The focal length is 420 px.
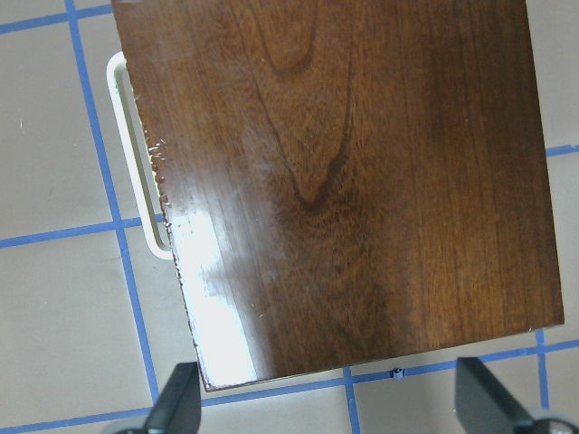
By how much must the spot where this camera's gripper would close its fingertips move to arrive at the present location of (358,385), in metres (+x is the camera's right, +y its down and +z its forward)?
(0.071, 0.151, 0.362)

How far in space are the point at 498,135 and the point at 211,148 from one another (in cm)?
19.0

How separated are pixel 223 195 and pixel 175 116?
2.39 inches

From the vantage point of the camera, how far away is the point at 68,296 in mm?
510

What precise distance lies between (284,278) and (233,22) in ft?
0.563

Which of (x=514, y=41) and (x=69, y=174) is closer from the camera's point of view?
(x=514, y=41)

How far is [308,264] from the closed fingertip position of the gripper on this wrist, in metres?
0.130

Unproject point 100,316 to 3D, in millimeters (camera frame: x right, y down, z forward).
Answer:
(-234, 120, 513)

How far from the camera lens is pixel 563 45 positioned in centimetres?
47.4

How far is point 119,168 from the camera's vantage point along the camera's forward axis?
0.491 metres

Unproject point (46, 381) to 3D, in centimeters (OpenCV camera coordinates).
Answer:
(-30.7, 20.3, 52.3)

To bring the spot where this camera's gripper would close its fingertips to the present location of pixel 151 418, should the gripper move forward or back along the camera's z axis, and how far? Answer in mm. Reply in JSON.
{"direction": "back", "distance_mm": 49}

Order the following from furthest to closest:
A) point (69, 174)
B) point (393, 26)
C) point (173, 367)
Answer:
point (173, 367) → point (69, 174) → point (393, 26)

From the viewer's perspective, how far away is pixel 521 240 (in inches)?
11.33

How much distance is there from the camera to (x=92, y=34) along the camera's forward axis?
1.550ft

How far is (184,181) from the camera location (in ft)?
0.919

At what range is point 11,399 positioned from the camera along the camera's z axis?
20.70 inches

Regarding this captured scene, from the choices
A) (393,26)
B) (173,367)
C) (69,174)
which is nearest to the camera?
(393,26)

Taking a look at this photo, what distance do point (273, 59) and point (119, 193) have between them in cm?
30.3

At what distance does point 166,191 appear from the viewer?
11.06 inches

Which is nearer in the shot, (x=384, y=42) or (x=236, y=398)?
(x=384, y=42)

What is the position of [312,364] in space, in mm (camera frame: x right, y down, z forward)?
(15, 104, 297)

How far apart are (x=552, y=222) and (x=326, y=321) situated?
0.169 metres

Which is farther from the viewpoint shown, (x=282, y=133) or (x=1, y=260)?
(x=1, y=260)

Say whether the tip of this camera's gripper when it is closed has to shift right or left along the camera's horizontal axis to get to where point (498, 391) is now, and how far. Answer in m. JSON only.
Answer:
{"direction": "right", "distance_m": 0.046}

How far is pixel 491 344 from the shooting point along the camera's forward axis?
51.7cm

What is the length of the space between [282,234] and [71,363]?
1.291ft
